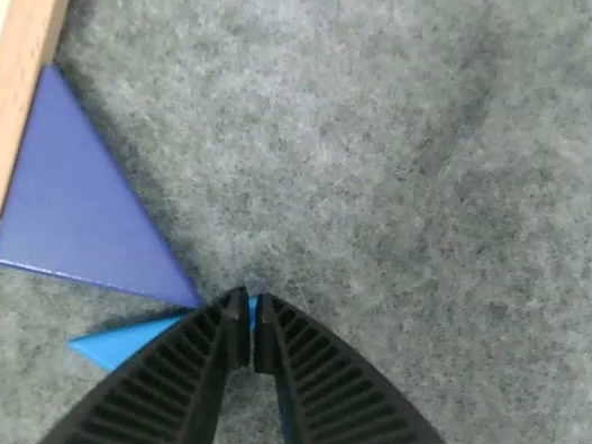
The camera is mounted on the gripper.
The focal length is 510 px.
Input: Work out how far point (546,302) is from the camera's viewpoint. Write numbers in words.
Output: fourteen centimetres
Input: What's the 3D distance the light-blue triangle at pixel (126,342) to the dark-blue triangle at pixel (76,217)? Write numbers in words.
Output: three centimetres
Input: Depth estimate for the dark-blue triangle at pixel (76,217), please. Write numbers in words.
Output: twelve centimetres
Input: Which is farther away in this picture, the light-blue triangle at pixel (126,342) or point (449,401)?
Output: point (449,401)
